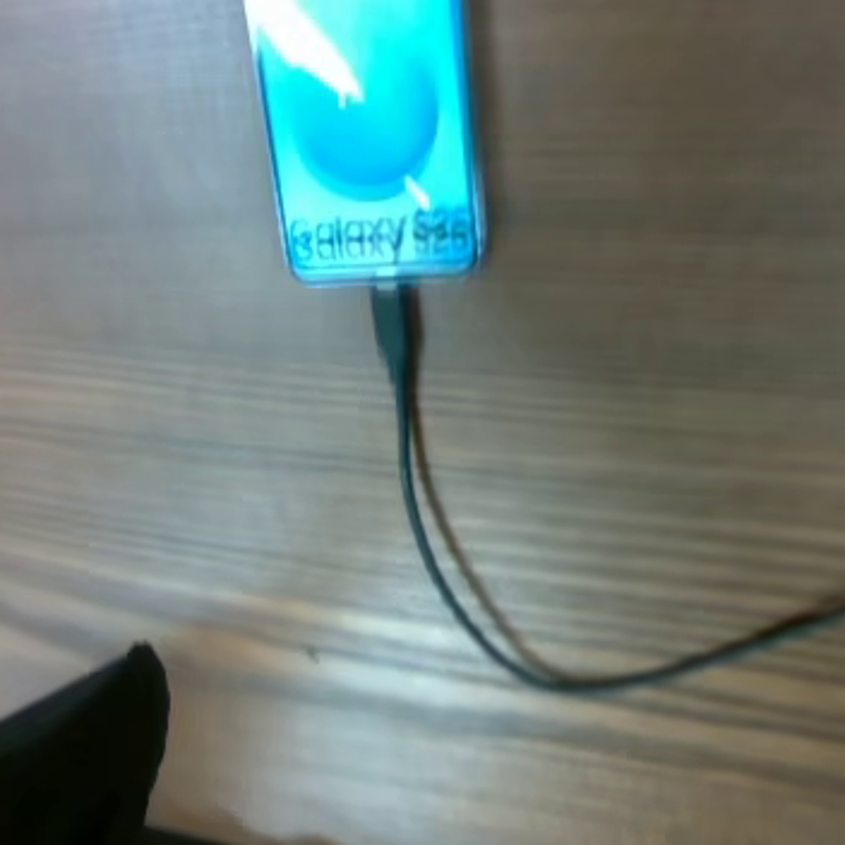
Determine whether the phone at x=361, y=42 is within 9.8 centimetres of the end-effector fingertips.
No

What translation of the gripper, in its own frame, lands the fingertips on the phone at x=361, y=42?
Left 5.6 centimetres, up 7.5 centimetres and forward 18.7 centimetres

